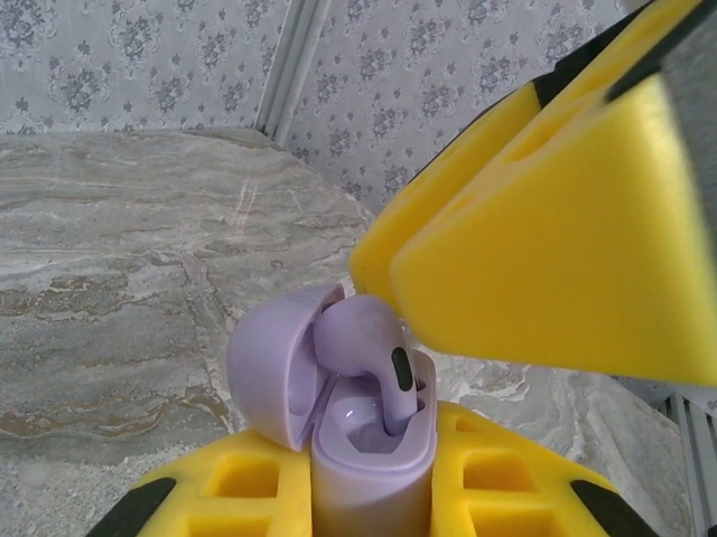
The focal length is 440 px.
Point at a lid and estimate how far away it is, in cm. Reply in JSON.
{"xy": [277, 379], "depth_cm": 6.6}
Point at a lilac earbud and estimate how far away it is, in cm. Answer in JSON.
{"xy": [360, 340], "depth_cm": 7.4}
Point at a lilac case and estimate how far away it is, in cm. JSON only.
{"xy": [370, 474], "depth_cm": 6.4}
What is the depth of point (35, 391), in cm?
24.8
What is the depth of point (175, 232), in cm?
41.3
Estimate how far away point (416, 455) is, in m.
0.066
